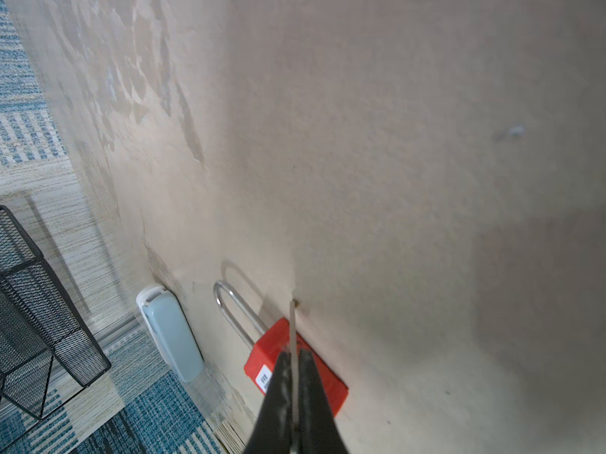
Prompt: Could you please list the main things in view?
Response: Padlock, black mesh container, light blue and white object, patterned rug, gripper.

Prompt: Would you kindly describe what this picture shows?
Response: A tilted close-up shows a gripper over a plain beige surface beside a red padlock with a long metal shackle, with a light blue and white object, a black mesh container and a blue and white patterned rug off to one side.

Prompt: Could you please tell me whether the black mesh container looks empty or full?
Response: The part of the black mesh container that can be seen looks empty.

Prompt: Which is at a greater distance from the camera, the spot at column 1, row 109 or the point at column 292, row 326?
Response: the spot at column 1, row 109

